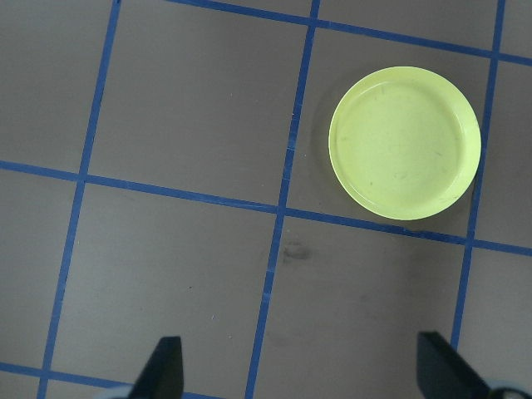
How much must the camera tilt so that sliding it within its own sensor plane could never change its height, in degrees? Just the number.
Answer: 2
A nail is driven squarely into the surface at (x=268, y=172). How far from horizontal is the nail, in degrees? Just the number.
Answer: 90
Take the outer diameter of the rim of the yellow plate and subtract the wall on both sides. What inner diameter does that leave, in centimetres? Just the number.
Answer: 17
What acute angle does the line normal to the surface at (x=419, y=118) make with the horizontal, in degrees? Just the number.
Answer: 88
